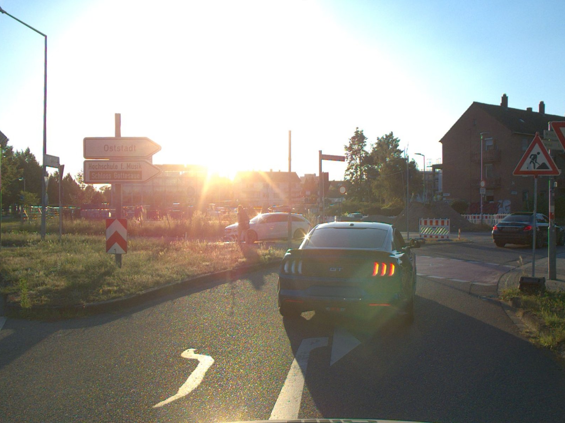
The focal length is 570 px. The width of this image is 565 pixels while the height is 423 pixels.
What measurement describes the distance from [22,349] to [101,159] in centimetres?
675

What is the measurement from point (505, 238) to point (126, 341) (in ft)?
63.3

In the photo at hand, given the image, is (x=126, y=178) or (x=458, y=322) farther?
(x=126, y=178)

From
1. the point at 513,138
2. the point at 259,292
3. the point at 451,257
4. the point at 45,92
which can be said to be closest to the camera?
the point at 259,292

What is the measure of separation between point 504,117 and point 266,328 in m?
62.8

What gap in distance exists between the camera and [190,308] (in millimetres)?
9585

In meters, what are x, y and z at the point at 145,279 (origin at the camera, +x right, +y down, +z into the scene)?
(-2.71, 1.29, 11.39)

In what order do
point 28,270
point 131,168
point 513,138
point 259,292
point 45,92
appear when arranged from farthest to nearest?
point 513,138, point 45,92, point 28,270, point 131,168, point 259,292

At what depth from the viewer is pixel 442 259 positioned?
19.4 metres

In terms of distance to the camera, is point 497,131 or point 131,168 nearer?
point 131,168

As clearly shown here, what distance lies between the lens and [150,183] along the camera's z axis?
12.8 m

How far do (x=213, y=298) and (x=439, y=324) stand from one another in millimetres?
4326

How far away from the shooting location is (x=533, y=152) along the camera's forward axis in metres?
10.7

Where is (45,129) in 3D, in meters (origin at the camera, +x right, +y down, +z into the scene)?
(-11.42, -3.75, 27.84)

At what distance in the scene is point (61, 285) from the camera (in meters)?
11.1

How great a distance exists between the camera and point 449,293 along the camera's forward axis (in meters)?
11.4

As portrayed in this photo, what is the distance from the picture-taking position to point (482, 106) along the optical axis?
64739 mm

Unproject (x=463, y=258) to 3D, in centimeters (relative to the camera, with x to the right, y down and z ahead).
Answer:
(633, 156, 1979)

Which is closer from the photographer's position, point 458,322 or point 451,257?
point 458,322

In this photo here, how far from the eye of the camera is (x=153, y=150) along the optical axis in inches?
503

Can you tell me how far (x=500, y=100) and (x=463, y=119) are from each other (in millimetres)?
5655

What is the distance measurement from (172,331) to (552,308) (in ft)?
19.5

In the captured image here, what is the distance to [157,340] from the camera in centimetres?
720
